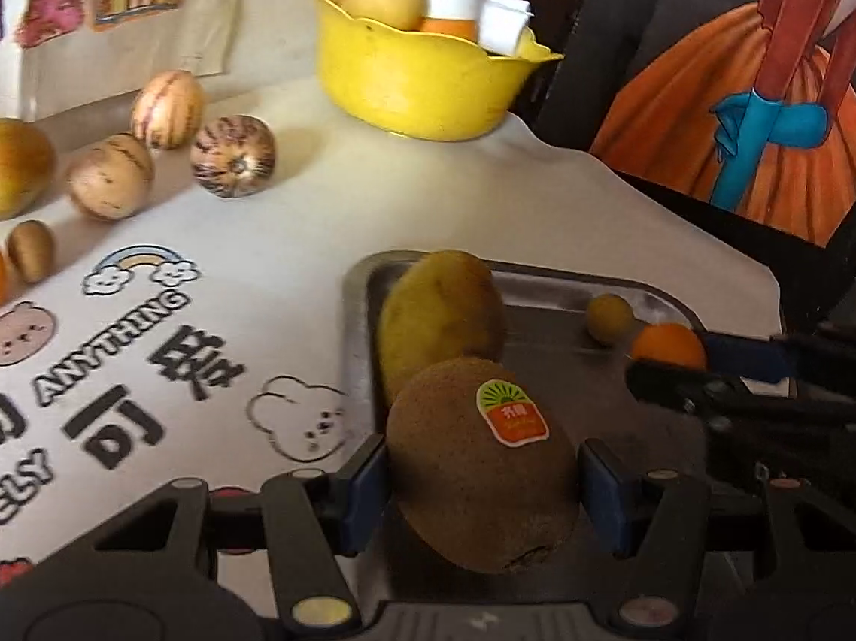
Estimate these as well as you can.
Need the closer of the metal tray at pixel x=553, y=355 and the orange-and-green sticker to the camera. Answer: orange-and-green sticker
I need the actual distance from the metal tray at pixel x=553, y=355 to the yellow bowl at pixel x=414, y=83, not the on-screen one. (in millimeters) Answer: 229
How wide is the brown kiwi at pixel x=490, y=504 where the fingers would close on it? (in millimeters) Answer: 57
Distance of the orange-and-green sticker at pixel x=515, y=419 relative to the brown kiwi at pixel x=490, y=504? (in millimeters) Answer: 22
